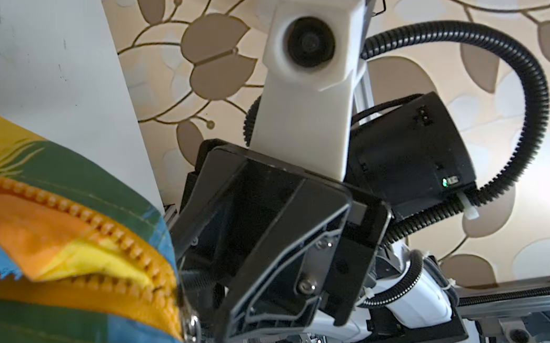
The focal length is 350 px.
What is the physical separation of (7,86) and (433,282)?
1.631 feet

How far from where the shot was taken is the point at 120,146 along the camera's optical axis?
552mm

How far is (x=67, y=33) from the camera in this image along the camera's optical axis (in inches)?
18.17

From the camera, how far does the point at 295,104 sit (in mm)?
184

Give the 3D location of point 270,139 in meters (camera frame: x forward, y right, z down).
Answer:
(0.197, -0.004, -0.016)

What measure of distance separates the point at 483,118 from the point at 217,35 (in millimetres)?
484

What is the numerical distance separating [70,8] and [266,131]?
47.1 centimetres

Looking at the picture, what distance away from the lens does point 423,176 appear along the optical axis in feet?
0.84

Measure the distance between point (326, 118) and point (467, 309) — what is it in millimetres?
720

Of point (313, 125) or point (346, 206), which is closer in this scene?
point (346, 206)

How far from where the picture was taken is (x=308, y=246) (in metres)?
0.16

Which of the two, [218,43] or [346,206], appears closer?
[346,206]

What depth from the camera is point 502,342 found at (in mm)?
794

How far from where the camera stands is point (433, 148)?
9.90 inches

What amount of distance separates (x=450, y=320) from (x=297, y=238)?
1.277ft

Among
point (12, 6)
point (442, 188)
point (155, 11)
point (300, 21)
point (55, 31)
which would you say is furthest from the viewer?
point (155, 11)

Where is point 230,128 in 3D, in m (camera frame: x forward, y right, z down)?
(0.721, -0.095, -0.082)

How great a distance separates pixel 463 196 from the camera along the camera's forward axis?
26.7cm

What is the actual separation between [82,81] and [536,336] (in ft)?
2.95

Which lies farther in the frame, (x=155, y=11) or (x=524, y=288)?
(x=524, y=288)

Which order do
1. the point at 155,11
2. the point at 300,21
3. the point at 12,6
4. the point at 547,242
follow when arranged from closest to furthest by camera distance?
the point at 300,21 → the point at 12,6 → the point at 155,11 → the point at 547,242

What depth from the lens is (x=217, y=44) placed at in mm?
682

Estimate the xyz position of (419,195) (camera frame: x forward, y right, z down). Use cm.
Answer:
(26.3, 9.0, 1.5)
